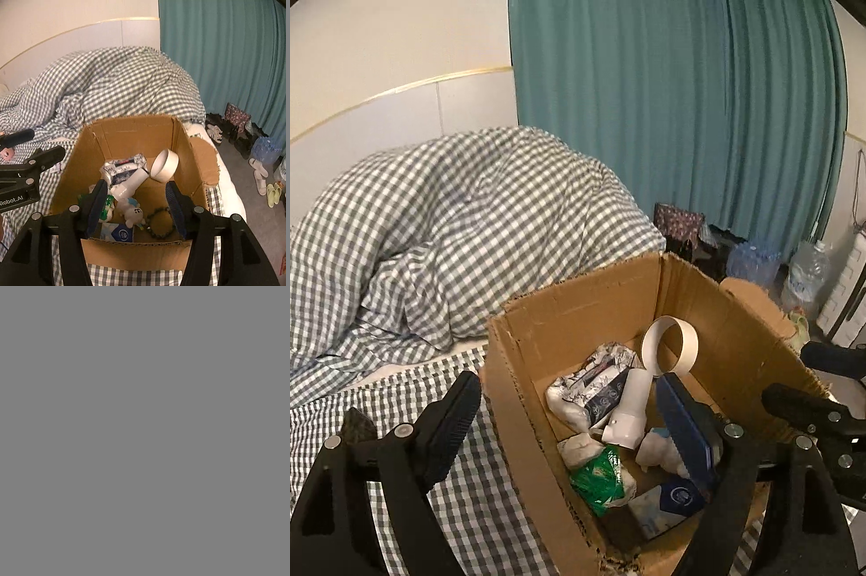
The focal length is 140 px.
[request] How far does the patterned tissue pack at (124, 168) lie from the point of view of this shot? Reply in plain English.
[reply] Close to 353 millimeters.
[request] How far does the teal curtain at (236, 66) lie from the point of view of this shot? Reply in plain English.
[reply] Close to 1117 millimeters.
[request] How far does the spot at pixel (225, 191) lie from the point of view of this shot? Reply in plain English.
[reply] Close to 305 millimeters.
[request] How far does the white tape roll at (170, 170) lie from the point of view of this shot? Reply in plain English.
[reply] Close to 302 millimeters.
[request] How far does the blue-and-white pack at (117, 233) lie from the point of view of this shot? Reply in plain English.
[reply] Close to 236 millimeters.
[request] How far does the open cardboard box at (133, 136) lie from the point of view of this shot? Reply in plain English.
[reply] Close to 369 millimeters.
